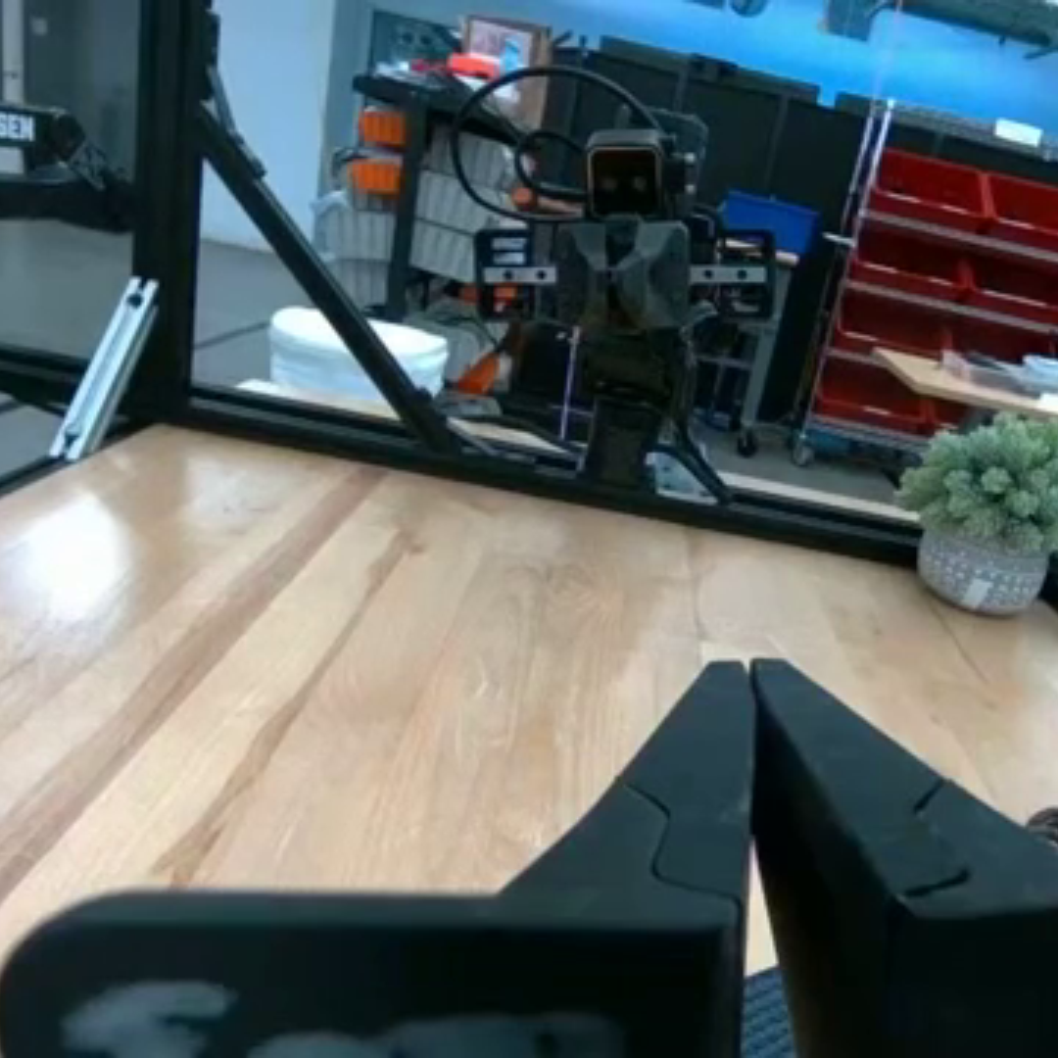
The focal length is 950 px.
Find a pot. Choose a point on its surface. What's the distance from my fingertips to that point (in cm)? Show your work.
Where the fingertips would meet: at (742, 696), depth ≈ 10.9 cm
Pot: at (988, 577), depth ≈ 67.2 cm
Ahead = object depth − fingertip depth = 67.2 − 10.9 = 56.3 cm
Right of the fingertips ≈ 22.9 cm
Down from the fingertips ≈ 1.2 cm
Distance = √(ahead² + right² + down²) = √(56.3² + 22.9² + 1.2²) = 60.8 cm
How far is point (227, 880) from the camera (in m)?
0.313
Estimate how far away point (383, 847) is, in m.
0.341
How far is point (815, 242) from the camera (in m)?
3.982
